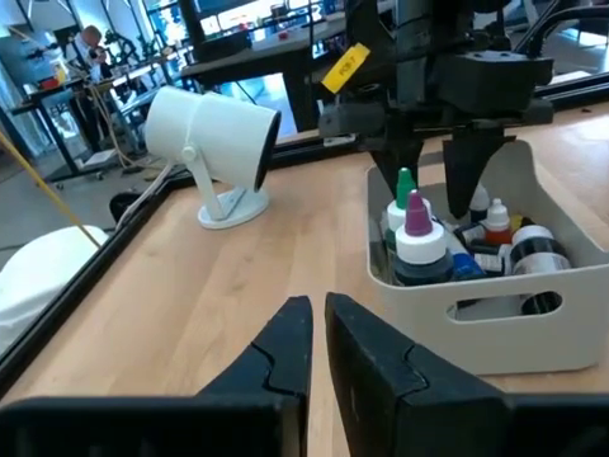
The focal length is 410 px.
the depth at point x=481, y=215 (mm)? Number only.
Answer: 357
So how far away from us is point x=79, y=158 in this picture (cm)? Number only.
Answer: 377.6
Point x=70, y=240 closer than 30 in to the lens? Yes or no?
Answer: no
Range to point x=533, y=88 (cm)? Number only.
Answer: 26.9
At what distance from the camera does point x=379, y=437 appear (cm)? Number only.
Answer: 7.0
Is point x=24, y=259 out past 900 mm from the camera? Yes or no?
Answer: yes
